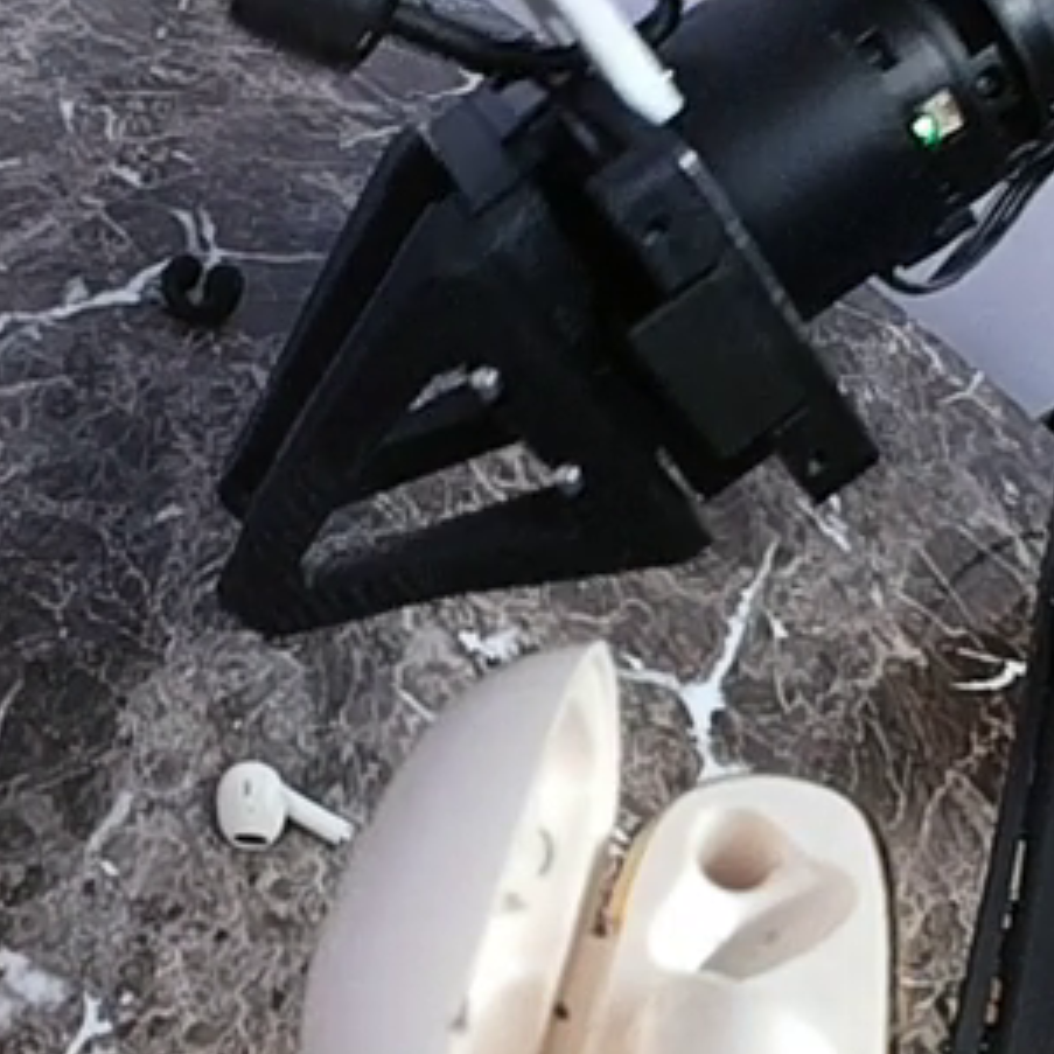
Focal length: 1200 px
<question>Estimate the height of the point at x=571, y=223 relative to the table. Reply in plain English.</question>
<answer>Its height is 0.155 metres.</answer>
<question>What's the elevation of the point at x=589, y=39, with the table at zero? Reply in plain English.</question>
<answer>It's 0.177 metres up.</answer>
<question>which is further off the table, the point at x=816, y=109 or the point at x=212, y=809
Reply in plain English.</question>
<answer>It's the point at x=816, y=109.</answer>
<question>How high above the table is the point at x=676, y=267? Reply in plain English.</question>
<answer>Its height is 0.162 metres.</answer>
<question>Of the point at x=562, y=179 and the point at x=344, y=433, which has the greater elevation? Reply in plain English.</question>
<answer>The point at x=562, y=179 is higher.</answer>
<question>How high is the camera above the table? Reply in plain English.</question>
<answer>It's 0.224 metres up.</answer>
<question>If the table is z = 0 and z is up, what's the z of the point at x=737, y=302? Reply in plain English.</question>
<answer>It's 0.162 metres up.</answer>
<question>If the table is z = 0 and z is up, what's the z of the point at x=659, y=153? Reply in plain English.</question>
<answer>It's 0.173 metres up.</answer>
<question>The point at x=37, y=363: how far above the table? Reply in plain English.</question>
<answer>Its height is 0.000 metres.</answer>
